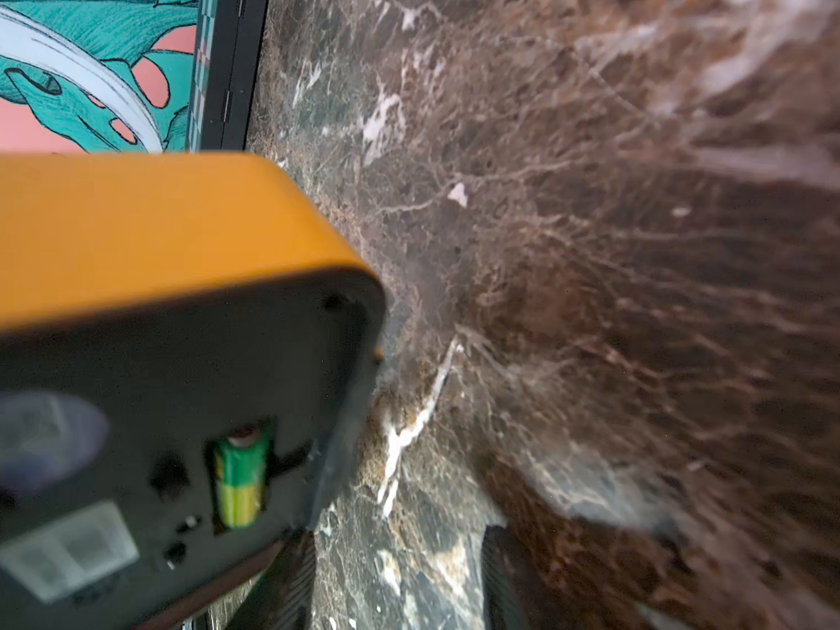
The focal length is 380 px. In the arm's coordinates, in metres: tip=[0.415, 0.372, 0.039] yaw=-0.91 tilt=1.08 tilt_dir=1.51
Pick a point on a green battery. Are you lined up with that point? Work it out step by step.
Green battery: pixel (248, 468)
Going straight down, the gripper lands at: (460, 527)
Offset right in the image ~ -0.008 m
Offset up in the image ~ 0.019 m
Image right, in the arm's axes = (cos(yaw), sin(yaw)) = (cos(-0.91), sin(-0.91)) = (0.614, -0.790)
Image up, in the arm's axes = (-sin(yaw), cos(yaw)) = (0.790, 0.614)
Move = offset right * image right + offset up * image up = -0.008 * (0.614, -0.790) + 0.019 * (0.790, 0.614) = (0.010, 0.018) m
New position = tip + move = (0.415, 0.372) + (0.010, 0.018) = (0.425, 0.390) m
Distance to move = sqrt(0.010**2 + 0.018**2) = 0.021 m
Lined up (within 0.02 m)? 0.021 >= 0.02, so no
